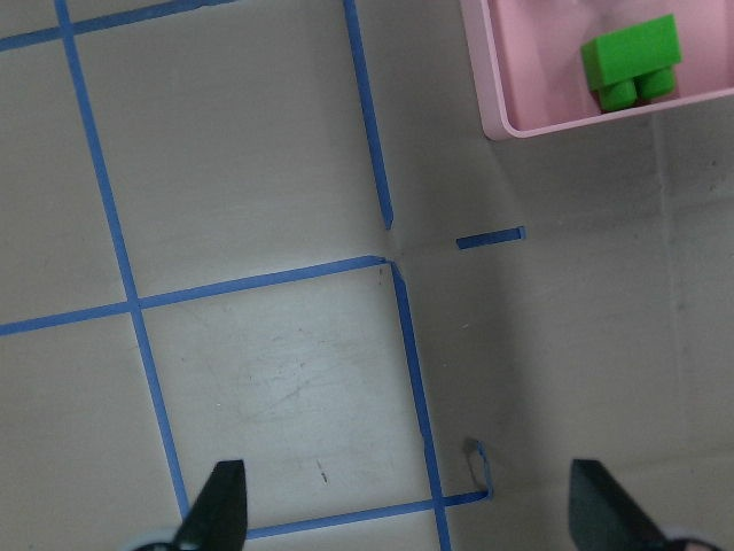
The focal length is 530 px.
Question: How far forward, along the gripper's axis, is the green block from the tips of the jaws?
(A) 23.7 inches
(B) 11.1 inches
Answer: (B)

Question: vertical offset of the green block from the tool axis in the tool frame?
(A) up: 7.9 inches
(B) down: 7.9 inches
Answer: (A)

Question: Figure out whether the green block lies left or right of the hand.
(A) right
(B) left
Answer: (A)

